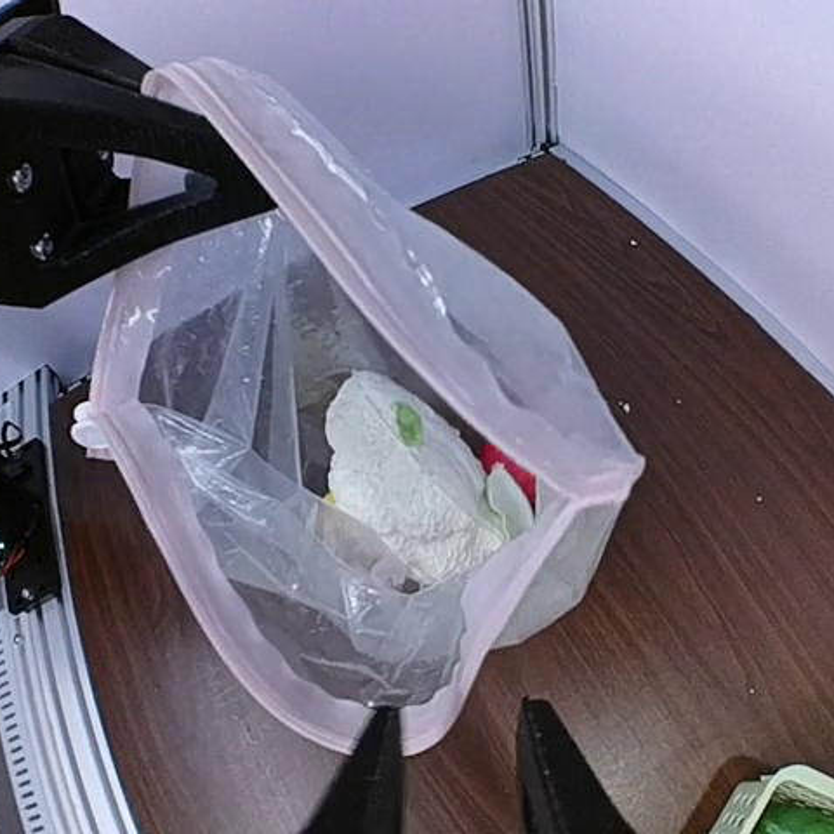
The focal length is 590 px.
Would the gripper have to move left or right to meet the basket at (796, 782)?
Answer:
right
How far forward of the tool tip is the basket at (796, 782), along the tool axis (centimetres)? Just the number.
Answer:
8
